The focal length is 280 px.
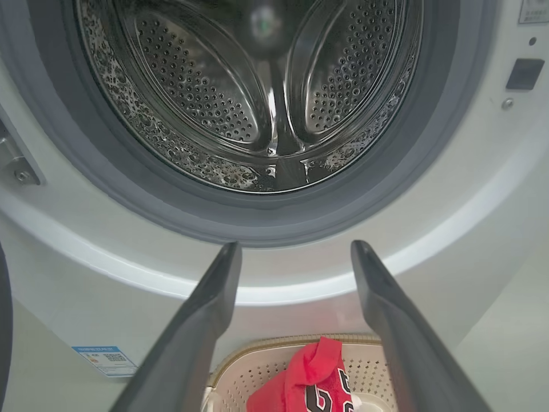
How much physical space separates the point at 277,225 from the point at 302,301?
105mm

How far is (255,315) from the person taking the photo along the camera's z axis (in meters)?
0.33

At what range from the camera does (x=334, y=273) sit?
28.8 cm

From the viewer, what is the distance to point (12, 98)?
18.7 cm

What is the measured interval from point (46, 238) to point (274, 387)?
0.929 feet

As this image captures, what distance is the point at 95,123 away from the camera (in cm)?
22.3

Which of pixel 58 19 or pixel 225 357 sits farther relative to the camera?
pixel 225 357

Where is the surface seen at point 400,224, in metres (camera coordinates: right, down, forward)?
(0.115, 0.017, 0.247)

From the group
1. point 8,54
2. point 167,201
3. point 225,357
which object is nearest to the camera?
point 8,54

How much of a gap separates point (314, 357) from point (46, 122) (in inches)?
12.98

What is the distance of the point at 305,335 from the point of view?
34.9cm

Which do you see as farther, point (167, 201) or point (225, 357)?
point (225, 357)

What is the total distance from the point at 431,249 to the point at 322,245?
0.11 metres

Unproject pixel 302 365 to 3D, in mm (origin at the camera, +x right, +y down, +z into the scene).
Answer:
(32, 182, 307)

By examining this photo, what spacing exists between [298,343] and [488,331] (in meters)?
0.53

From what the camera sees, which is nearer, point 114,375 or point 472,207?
point 472,207

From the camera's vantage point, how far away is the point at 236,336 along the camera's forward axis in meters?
0.35

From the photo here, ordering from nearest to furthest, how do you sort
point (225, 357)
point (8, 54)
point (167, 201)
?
point (8, 54)
point (167, 201)
point (225, 357)

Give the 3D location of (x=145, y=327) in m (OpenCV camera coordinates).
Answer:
(-0.154, 0.146, 0.336)

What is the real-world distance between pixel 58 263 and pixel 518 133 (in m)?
0.40

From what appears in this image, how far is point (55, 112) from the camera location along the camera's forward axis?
19.8 cm

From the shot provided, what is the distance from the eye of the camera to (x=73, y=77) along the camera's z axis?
214mm

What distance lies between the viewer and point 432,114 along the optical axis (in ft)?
0.64
